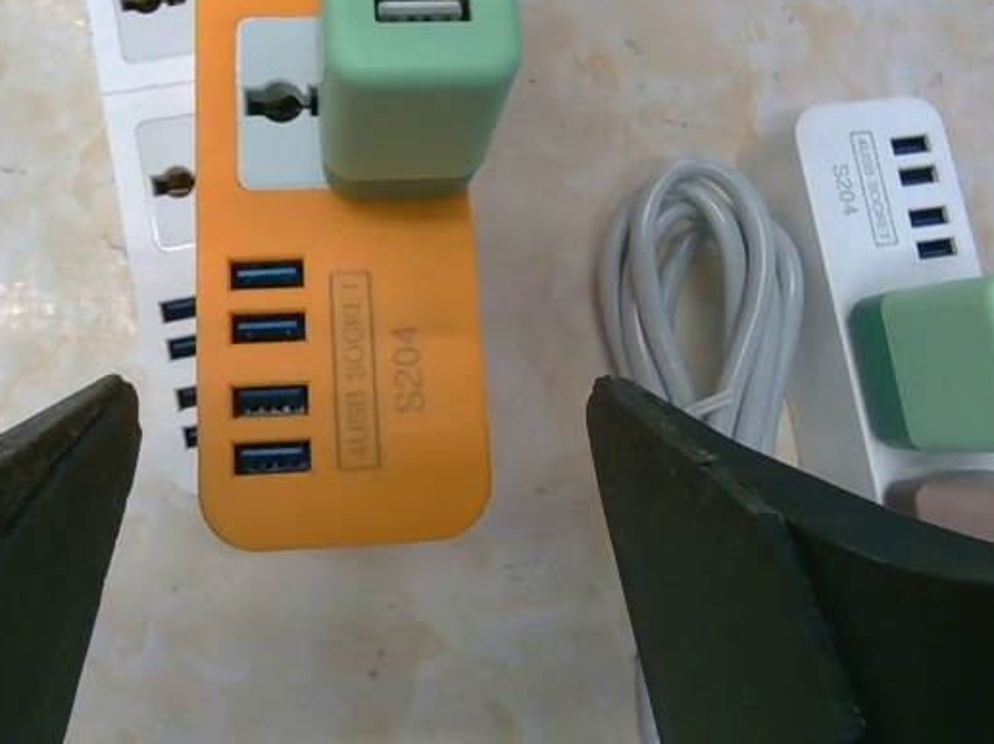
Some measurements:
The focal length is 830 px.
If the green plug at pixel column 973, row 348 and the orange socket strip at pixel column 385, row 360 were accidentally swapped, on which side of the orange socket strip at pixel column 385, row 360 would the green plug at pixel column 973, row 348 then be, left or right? Left.
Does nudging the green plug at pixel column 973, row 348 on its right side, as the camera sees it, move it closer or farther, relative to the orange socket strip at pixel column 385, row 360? Closer.
